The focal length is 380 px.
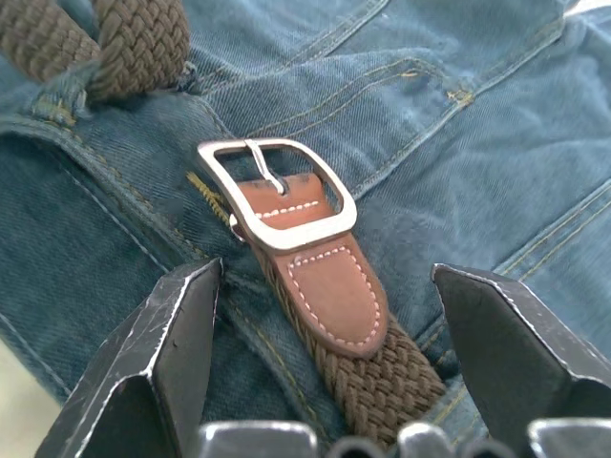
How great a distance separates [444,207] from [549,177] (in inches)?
2.63

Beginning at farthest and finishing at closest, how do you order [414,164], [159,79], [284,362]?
[414,164] → [159,79] → [284,362]

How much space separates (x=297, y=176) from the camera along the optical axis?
12.1 cm

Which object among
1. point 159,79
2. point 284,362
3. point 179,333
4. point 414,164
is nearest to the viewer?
point 179,333

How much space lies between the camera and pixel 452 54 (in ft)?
0.684

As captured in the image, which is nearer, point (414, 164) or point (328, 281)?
point (328, 281)

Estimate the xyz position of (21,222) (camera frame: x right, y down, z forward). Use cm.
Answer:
(-7.6, -0.2, 9.9)

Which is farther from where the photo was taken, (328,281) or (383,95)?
(383,95)

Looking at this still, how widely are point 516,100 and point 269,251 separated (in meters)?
0.174

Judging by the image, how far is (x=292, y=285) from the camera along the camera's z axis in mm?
95

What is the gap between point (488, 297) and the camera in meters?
0.078

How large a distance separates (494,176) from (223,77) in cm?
12.2

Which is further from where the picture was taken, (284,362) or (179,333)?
(284,362)

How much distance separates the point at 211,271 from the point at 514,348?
0.069 m

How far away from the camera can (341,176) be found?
0.448 feet

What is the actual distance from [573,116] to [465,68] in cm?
6.5

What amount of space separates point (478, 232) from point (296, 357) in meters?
0.091

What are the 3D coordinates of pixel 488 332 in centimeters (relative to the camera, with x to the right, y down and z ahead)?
(3.8, 2.2, 7.9)

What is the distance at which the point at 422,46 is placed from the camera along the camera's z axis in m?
0.208

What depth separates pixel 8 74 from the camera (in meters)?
0.118

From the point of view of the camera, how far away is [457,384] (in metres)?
0.101

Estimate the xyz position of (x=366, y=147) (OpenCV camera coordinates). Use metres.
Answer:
(0.023, -0.033, 0.148)

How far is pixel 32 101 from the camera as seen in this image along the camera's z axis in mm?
104
